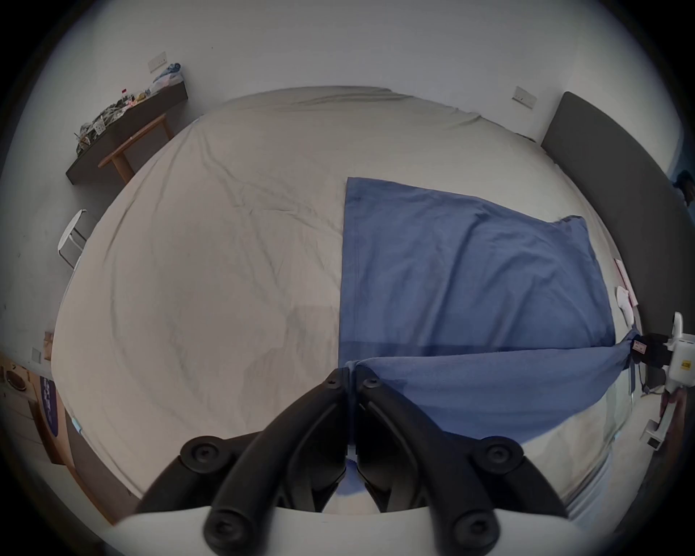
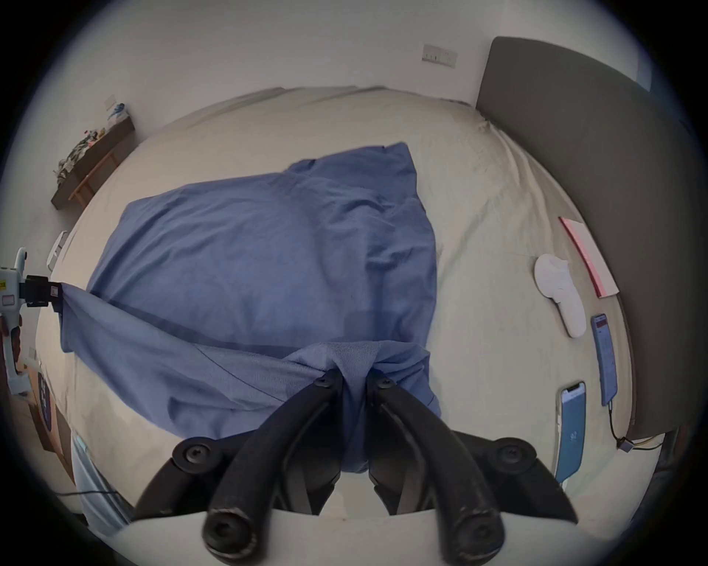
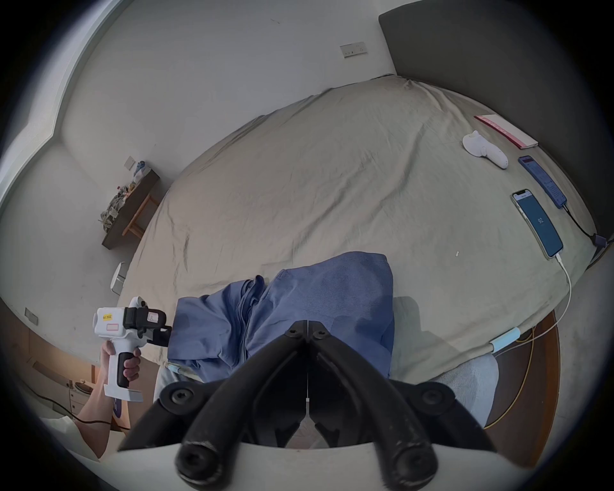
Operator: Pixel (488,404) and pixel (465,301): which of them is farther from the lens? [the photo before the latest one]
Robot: pixel (465,301)
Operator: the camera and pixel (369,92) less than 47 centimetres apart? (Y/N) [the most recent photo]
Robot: N
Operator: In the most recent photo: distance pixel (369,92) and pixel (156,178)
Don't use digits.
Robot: one hundred ninety-six centimetres
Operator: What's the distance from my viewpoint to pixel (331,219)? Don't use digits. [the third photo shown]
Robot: thirty-three centimetres
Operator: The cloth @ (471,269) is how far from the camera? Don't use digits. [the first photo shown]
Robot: twenty-five centimetres
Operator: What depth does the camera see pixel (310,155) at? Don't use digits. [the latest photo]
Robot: forty-nine centimetres
